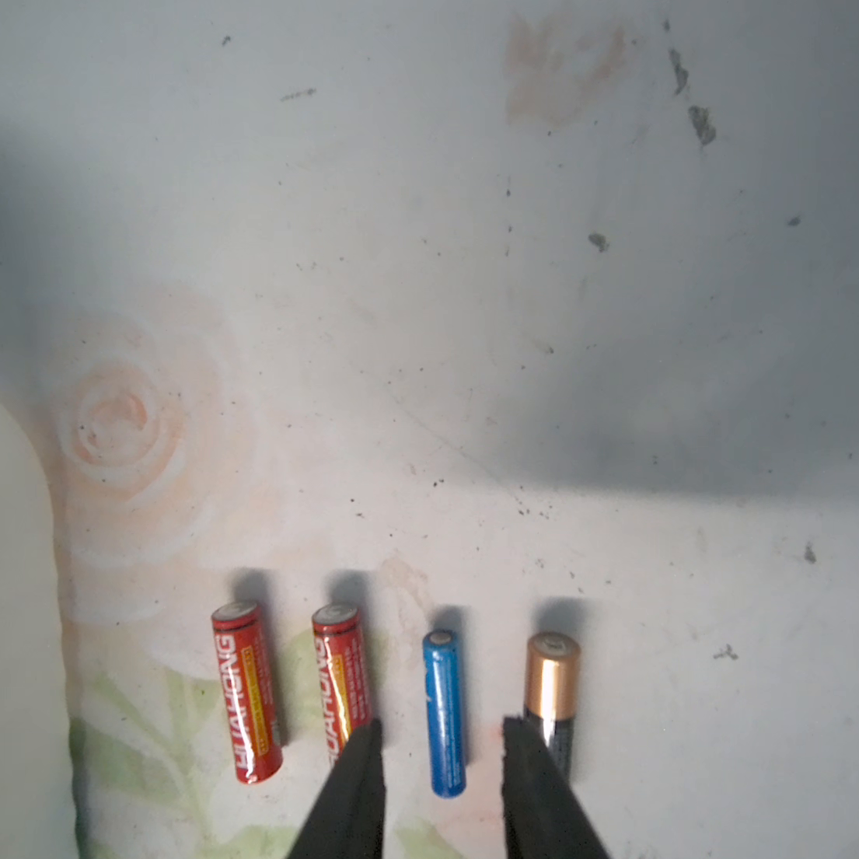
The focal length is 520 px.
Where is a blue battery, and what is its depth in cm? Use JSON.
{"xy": [441, 647], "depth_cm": 14.4}
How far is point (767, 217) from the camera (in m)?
0.12
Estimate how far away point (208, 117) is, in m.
0.14
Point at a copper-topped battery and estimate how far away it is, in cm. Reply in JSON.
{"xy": [549, 647], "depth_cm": 14.0}
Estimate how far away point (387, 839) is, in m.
0.16
